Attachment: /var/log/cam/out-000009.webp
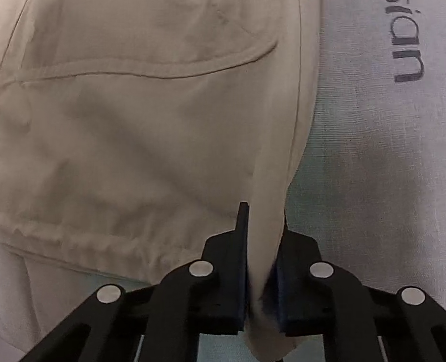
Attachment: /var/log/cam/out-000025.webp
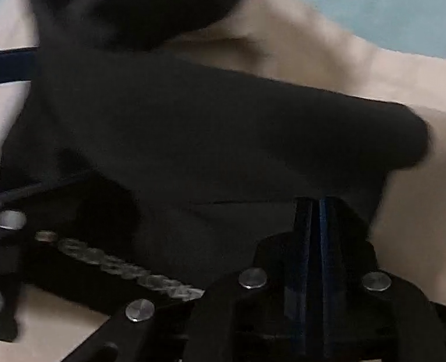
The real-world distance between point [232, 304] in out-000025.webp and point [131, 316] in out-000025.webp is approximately 0.023 metres.
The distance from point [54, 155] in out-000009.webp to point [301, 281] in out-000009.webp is 0.140 metres.
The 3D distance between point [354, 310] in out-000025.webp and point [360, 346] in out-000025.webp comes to 0.010 metres.
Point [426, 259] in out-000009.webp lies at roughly 0.098 metres from the camera.
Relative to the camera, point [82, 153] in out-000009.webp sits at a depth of 0.142 metres.
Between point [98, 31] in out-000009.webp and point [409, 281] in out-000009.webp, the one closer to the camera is point [409, 281] in out-000009.webp.
